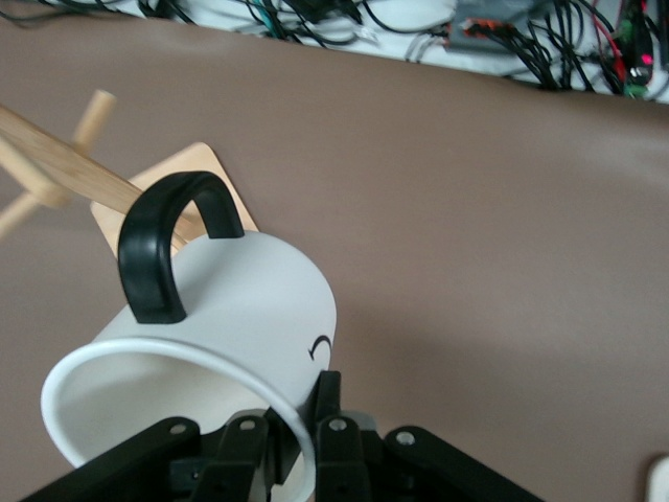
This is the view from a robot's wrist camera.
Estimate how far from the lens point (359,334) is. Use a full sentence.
Point (359,334) sits 48.5 cm from the camera.
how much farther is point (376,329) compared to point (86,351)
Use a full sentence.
How much farther point (376,329) is than point (86,351) from the camera: 35.8 cm.
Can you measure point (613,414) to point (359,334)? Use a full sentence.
A string stretched from point (613,414) to point (359,334) would measure 31.9 cm.
